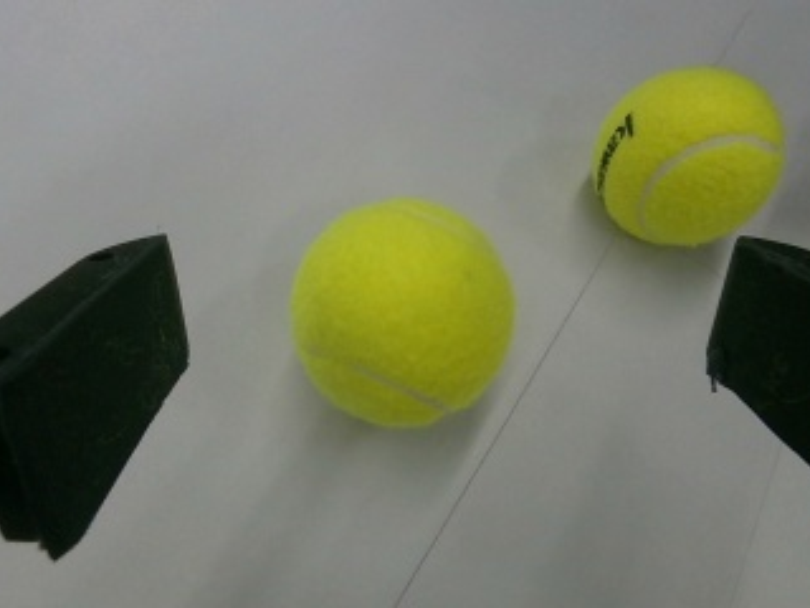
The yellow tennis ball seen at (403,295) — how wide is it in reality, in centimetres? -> 6.1
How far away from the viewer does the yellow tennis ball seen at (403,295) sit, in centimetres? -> 13.5
